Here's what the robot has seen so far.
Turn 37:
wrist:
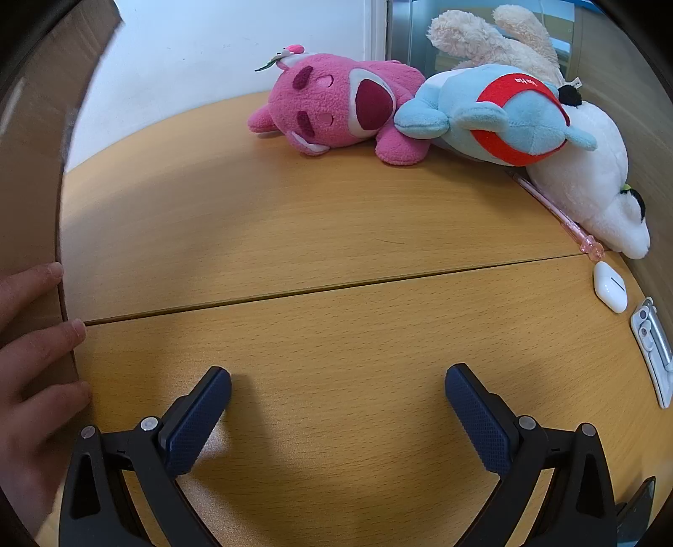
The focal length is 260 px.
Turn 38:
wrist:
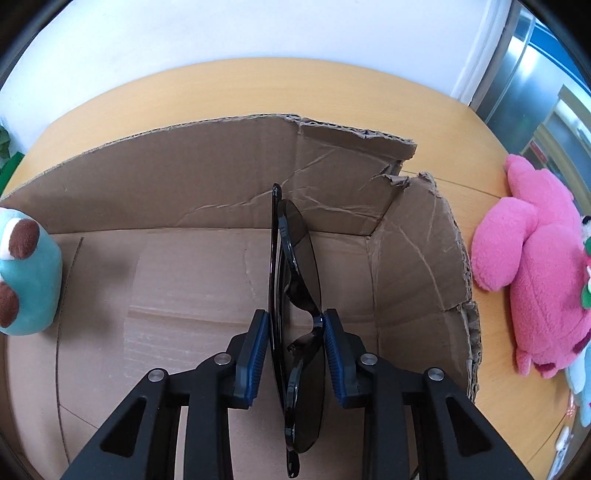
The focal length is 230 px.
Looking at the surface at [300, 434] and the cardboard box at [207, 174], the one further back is the cardboard box at [207, 174].
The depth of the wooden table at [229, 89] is 10.8 inches.
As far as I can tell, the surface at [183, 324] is 4.9 inches from the camera.
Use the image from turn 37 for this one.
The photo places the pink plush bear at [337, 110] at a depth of 7.5 inches.
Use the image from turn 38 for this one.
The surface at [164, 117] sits 9.2 inches from the camera.
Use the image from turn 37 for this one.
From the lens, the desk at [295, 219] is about 6.8 inches away.
